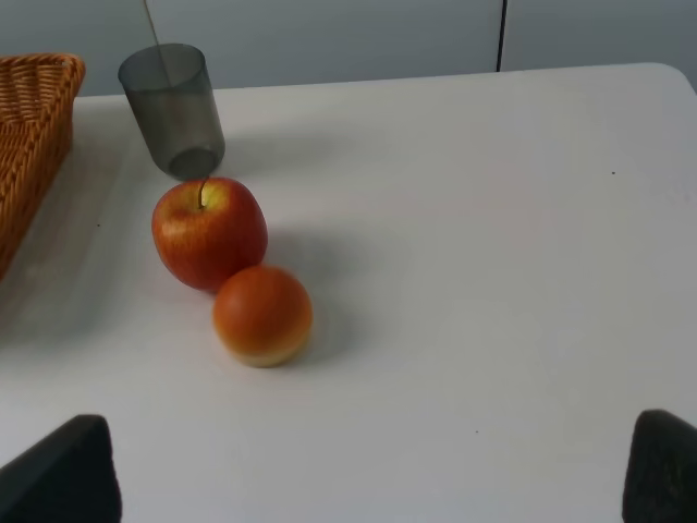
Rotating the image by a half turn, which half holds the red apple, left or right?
right
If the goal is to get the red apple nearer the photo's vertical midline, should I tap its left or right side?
left
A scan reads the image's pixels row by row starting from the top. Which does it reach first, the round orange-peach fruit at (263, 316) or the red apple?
the red apple
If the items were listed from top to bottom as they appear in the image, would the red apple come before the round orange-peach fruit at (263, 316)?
yes
